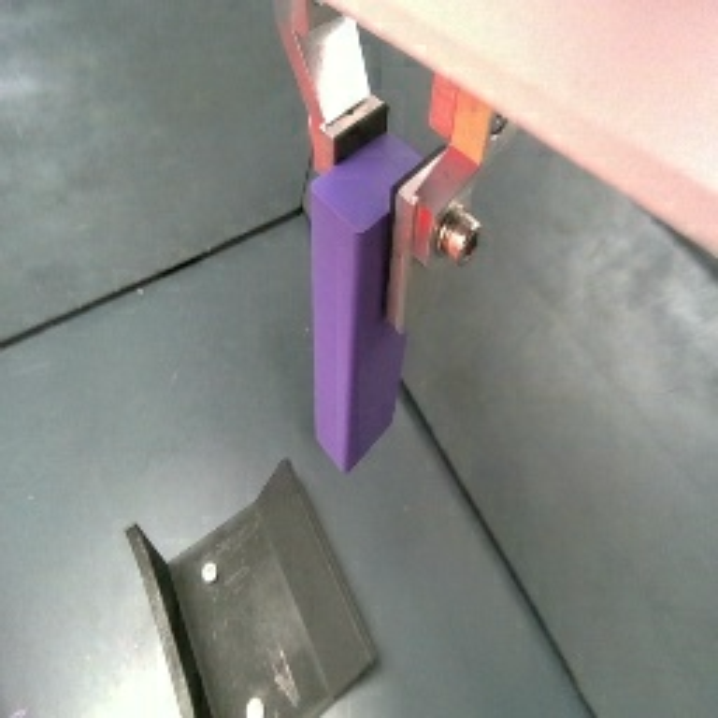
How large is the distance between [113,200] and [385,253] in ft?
1.185

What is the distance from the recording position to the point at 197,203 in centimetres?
43.3

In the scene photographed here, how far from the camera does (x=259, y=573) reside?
31.7cm

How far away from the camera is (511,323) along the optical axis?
0.344 metres

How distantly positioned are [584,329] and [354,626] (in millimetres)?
223

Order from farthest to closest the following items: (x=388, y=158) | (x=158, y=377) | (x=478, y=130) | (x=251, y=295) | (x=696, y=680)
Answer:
1. (x=251, y=295)
2. (x=158, y=377)
3. (x=696, y=680)
4. (x=388, y=158)
5. (x=478, y=130)

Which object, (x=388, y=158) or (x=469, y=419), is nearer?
(x=388, y=158)

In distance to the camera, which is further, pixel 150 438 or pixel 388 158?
pixel 150 438

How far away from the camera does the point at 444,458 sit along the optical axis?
0.373m

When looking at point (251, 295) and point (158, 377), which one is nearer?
point (158, 377)

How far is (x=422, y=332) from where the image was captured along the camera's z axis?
0.384m

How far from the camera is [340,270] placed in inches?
5.29

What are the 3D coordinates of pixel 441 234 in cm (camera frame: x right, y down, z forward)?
(2.4, -2.6, 11.7)

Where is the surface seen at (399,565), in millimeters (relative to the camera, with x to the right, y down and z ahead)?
(37, 116, 333)

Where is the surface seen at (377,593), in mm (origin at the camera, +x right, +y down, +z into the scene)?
(20, 128, 324)

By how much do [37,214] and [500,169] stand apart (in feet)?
1.300

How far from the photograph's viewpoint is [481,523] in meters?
0.352

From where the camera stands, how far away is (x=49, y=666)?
0.946 feet

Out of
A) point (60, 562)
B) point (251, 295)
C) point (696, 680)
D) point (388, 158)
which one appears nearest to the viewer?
point (388, 158)

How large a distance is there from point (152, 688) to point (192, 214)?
309 millimetres

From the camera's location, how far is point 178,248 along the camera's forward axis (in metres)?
0.432

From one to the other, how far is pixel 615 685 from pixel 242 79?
48.7 centimetres

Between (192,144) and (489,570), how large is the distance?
39.0 cm
